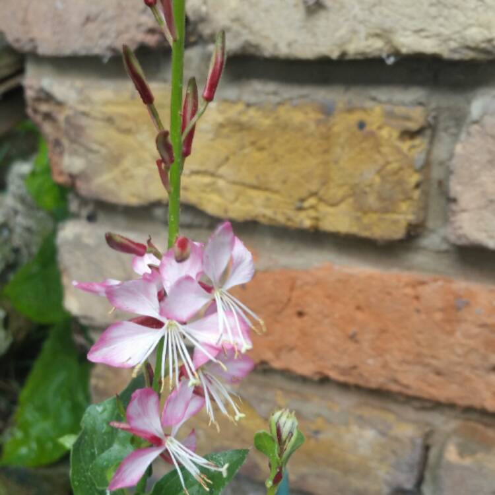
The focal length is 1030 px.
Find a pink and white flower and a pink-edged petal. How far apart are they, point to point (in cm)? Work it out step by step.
Pink and white flower: at (158, 327), depth ~ 24.8 cm
Pink-edged petal: at (125, 344), depth ~ 24.3 cm
Difference in the image plane ~ 0.8 cm
Depth difference = 24.8 - 24.3 = 0.5 cm
Total distance = sqrt(difference in the image plane**2 + depth difference**2) = sqrt(0.8**2 + 0.5**2) = 0.9 cm
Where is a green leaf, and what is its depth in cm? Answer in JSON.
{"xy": [39, 287], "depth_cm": 51.8}
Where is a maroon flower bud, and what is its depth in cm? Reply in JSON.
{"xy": [189, 115], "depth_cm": 24.7}
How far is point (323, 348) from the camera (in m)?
0.388
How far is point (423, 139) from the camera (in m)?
0.347
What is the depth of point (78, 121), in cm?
43.1
